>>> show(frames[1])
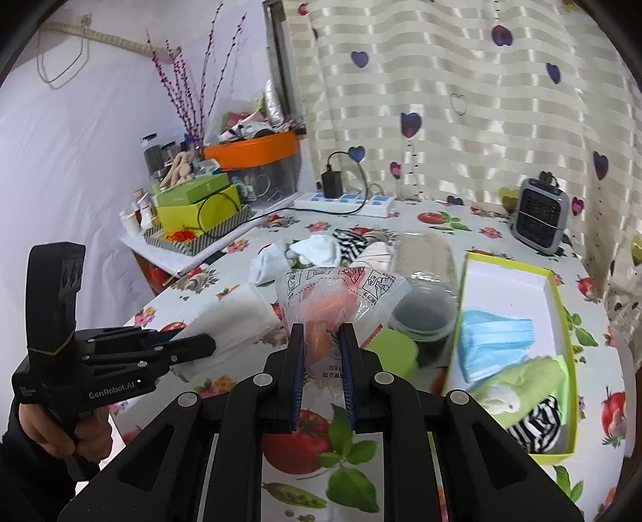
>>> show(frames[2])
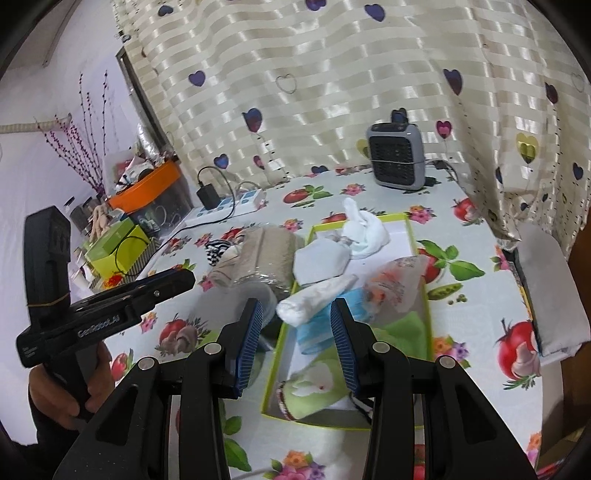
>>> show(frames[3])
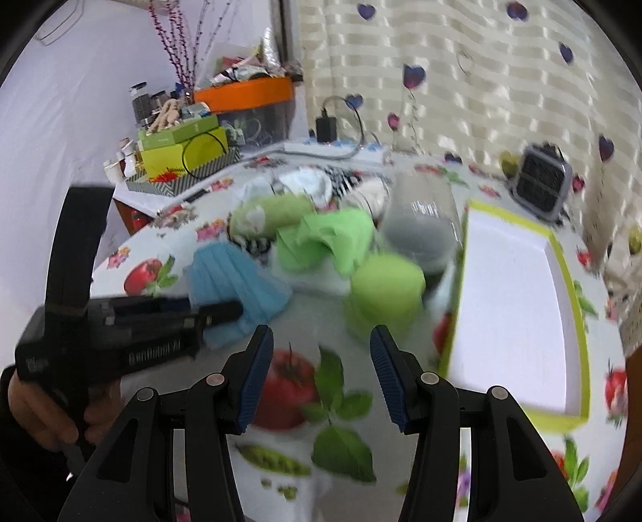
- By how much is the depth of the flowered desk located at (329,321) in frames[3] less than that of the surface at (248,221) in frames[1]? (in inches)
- 17.0 in
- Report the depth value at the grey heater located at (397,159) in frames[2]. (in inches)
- about 14.7 in
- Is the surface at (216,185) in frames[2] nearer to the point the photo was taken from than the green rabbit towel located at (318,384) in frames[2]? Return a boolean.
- false
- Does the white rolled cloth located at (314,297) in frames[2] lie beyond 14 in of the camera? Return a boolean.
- false
